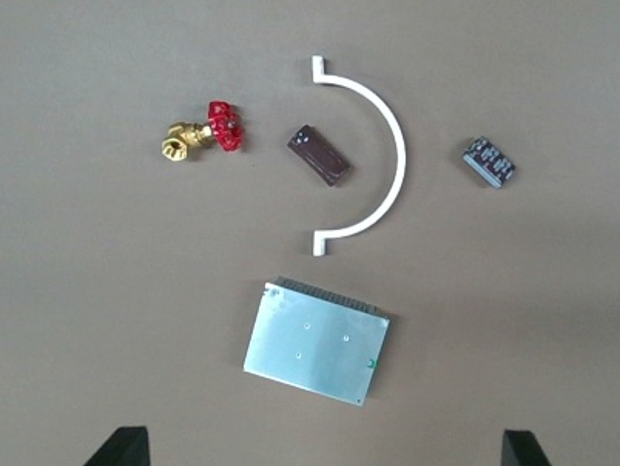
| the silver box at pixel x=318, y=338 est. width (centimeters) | 13 |
